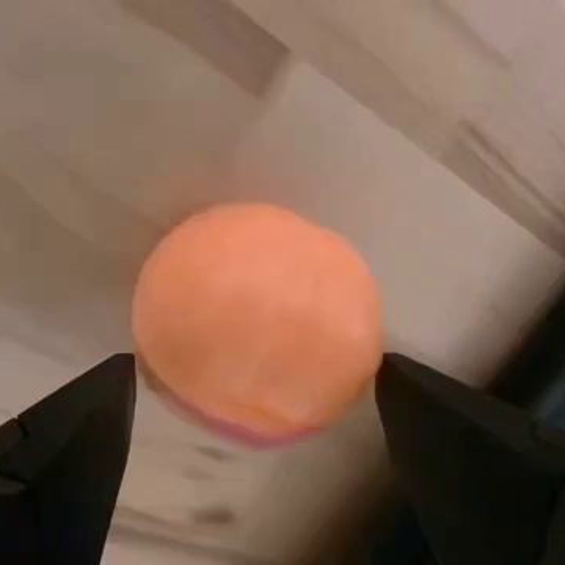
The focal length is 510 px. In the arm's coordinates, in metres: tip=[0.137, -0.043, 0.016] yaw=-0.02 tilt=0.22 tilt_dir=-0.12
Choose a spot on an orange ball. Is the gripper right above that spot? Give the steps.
Orange ball: at (259, 319)
Going straight down, the gripper lands at: (265, 374)
Error right in the image ~ -0.008 m
Error up in the image ~ 0.023 m
Image right, in the arm's axes = (cos(yaw), sin(yaw)) = (cos(-0.02), sin(-0.02)) = (1.000, -0.020)
Image up, in the arm's axes = (-sin(yaw), cos(yaw)) = (0.020, 1.000)
Move = error right * image right + error up * image up = -0.008 * (1.000, -0.020) + 0.023 * (0.020, 1.000) = (-0.008, 0.023) m
Goal = tip + move = (0.137, -0.043) + (-0.008, 0.023) = (0.129, -0.020) m
Length of the move = sqrt((-0.008)**2 + 0.023**2) = 0.024 m
Lined up (within 0.02 m)? 0.024 >= 0.02, so no
